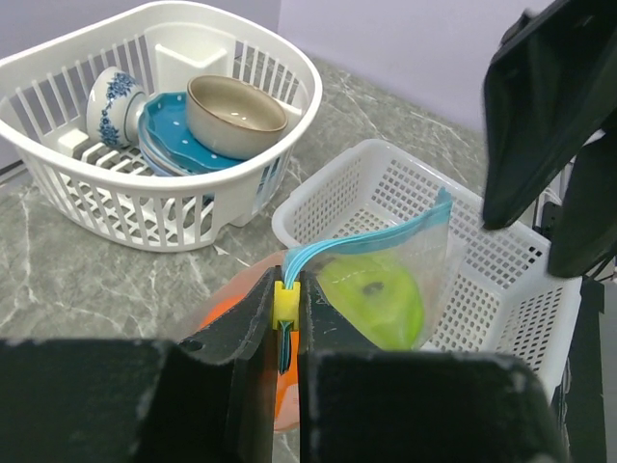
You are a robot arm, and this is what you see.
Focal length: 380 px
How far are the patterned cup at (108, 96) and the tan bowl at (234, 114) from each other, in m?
0.177 m.
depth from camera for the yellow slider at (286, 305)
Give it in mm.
120 mm.
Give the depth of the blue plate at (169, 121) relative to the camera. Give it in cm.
53.5 cm.
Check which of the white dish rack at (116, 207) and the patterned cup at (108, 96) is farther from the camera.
The patterned cup.
